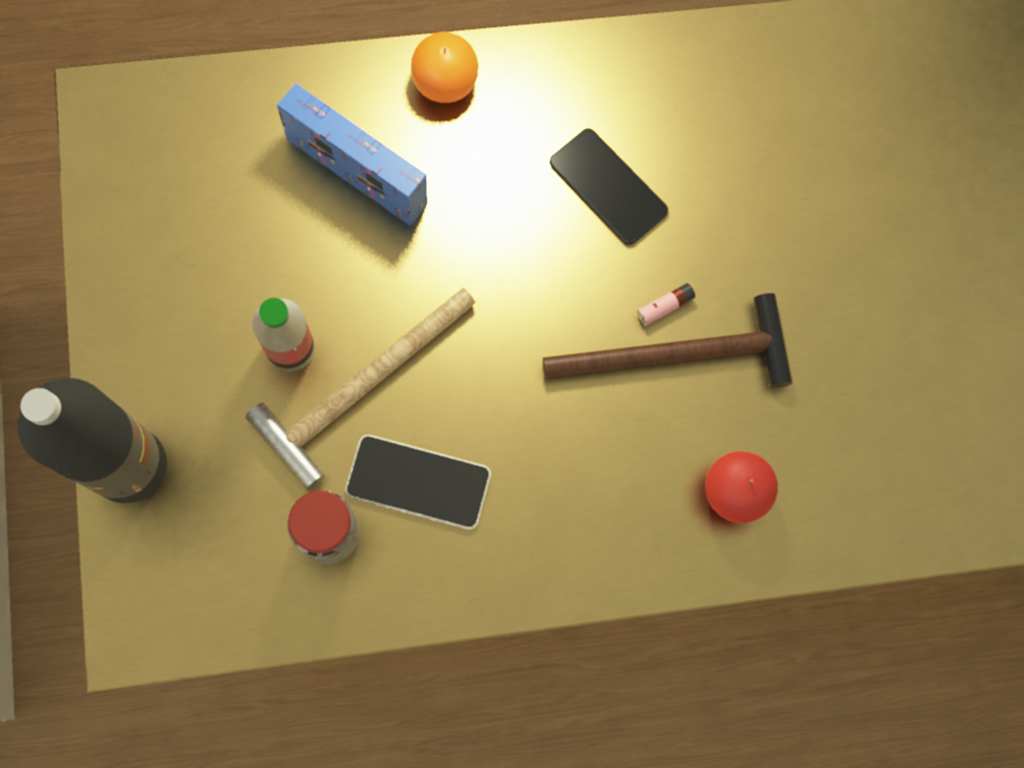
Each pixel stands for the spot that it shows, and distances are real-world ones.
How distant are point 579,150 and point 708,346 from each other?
0.292 metres

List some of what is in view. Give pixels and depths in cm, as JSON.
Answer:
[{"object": "phone", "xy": [608, 186], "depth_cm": 146.8}, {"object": "hammer", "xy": [349, 393], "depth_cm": 137.2}]

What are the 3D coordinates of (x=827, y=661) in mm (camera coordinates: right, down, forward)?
(519, 456, 1976)

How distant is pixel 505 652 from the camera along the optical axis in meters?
1.950

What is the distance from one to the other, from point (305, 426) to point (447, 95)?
43.2 cm

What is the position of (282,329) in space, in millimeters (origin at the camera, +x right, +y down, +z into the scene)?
(-245, -58, 1281)

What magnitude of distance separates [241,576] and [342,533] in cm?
16.8

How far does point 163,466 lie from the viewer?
135.1cm

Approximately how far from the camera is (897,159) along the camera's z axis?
1.507 m

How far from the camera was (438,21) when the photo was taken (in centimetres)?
221.1

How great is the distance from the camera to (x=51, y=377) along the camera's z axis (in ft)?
6.611

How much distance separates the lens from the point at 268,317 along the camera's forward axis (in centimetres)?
126.2

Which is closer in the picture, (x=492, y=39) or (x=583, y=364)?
(x=583, y=364)

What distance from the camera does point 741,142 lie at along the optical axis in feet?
4.924

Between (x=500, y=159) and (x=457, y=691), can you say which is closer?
(x=500, y=159)

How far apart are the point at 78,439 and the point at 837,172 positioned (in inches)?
37.35

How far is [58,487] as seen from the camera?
1973 mm

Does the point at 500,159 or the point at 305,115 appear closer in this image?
the point at 305,115
